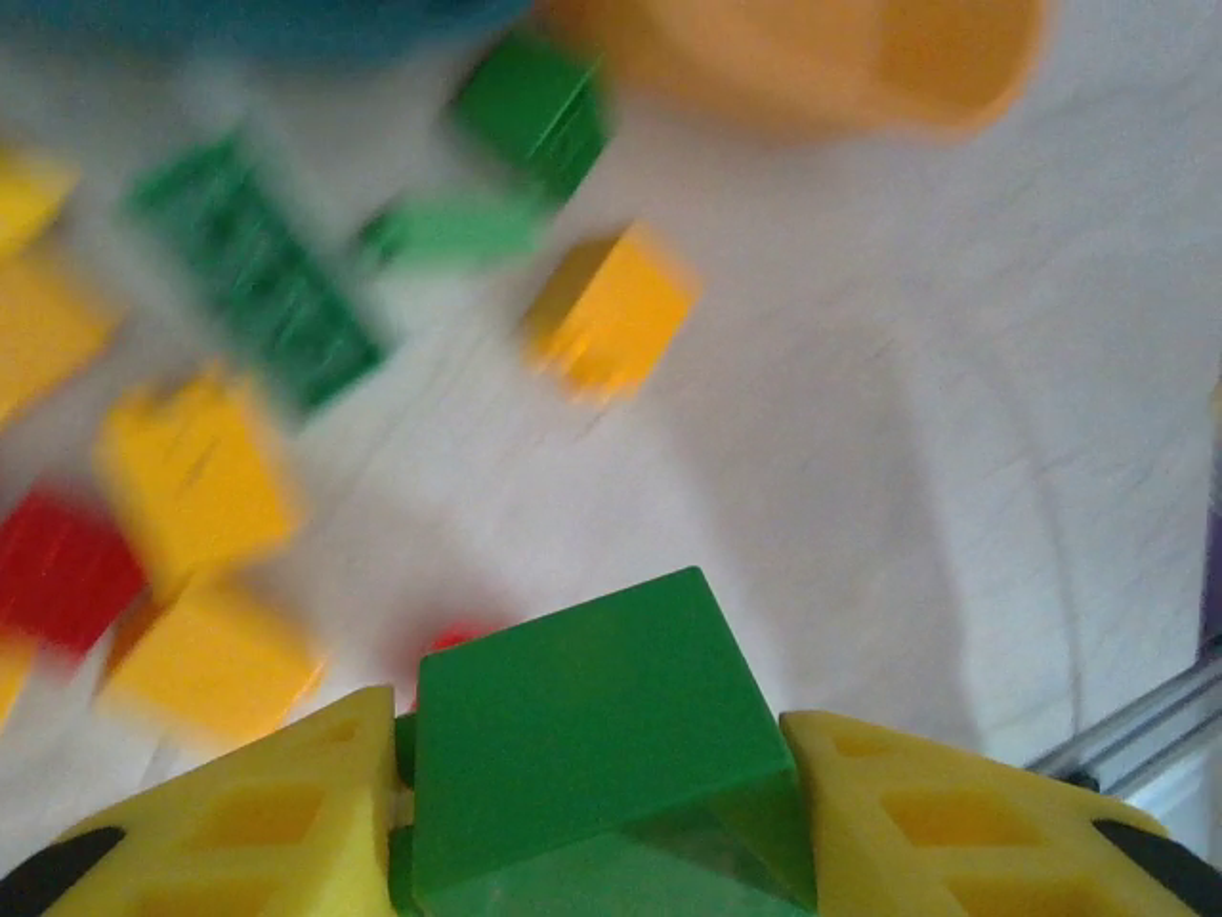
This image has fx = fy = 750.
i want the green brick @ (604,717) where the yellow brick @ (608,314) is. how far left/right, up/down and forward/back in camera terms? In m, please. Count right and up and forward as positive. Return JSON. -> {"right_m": 0.002, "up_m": 0.067, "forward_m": 0.139}
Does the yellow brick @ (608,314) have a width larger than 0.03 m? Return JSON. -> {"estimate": true}
